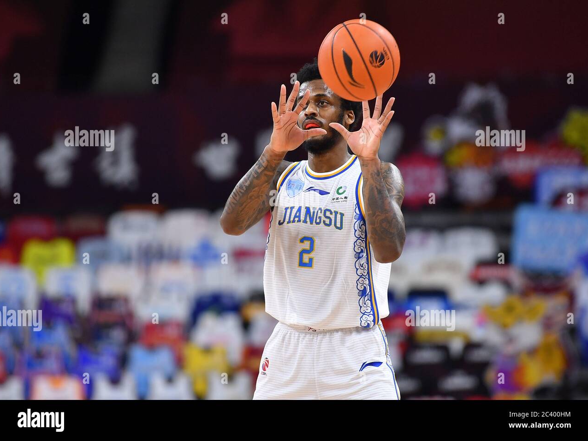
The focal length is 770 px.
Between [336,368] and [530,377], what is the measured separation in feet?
13.1

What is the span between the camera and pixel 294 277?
348cm

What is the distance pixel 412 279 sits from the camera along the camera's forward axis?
6922mm

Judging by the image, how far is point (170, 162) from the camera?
23.2 feet

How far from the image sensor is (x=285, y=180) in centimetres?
371

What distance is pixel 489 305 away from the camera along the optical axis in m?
6.83

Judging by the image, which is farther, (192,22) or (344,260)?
(192,22)

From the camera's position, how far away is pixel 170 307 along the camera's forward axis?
272 inches

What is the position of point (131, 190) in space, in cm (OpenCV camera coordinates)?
(-149, -28, 705)

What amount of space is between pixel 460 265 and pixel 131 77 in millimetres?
3473

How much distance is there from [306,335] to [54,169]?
4402 millimetres

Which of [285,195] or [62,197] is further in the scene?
[62,197]

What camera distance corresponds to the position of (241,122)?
706 centimetres

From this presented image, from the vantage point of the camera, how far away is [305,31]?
712 centimetres

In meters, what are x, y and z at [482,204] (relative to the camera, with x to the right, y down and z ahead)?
(1.69, -0.15, 6.94)

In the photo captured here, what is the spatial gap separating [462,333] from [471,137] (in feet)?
5.77

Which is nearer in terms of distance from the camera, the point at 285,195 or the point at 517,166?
the point at 285,195

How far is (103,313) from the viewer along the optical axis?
6.86m

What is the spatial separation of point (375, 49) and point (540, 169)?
3.82 meters

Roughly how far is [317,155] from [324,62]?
0.43 meters

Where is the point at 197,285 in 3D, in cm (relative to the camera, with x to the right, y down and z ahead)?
(-87, 58, 695)
